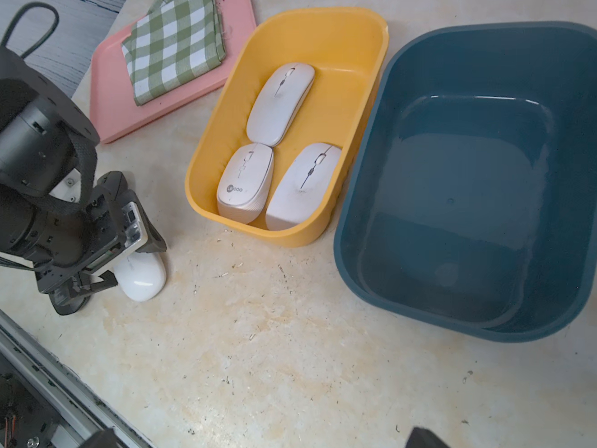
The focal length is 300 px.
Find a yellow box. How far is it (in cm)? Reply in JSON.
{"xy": [334, 38], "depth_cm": 34.2}
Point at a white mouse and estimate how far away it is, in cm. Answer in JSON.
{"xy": [286, 87], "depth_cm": 34.9}
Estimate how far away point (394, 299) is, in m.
0.278
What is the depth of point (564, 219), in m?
0.228
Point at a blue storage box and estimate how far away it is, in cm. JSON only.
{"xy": [470, 227], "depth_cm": 27.2}
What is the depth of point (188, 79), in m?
0.441
